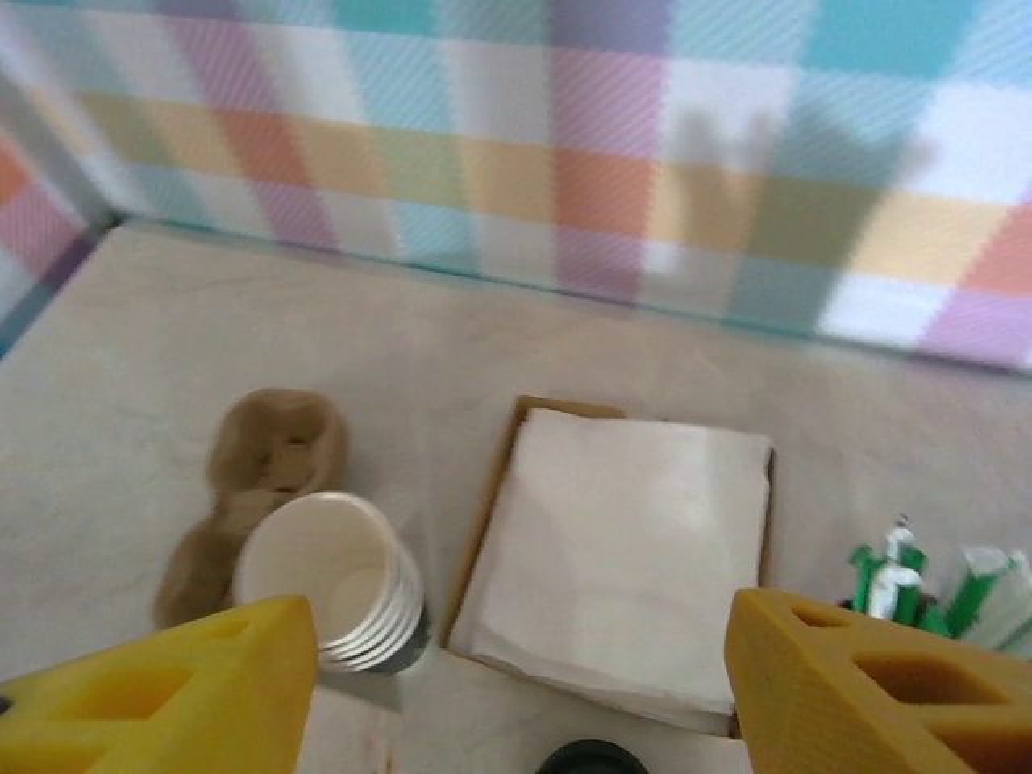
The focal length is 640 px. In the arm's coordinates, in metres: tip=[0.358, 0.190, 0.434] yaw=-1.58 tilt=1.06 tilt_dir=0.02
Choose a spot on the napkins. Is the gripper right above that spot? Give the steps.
Napkins: at (621, 557)
Going straight down, the gripper lands: below the picture
Error right in the picture ≈ 0.058 m
Error up in the picture ≈ 0.144 m
Picture right, in the arm's axes = (cos(yaw), sin(yaw)) = (cos(-1.58), sin(-1.58)) = (-0.009, -1.000)
Picture up, in the arm's axes = (-sin(yaw), cos(yaw)) = (1.000, -0.009)
Move = error right × picture right + error up × picture up = 0.058 × (-0.009, -1.000) + 0.144 × (1.000, -0.009) = (0.143, -0.059) m
New position = tip + move = (0.358, 0.190) + (0.143, -0.059) = (0.501, 0.131) m
Length of the move = √(0.143² + (-0.059)²) = 0.155 m
Lined up (within 0.02 m)? 0.155 ≥ 0.02, so no
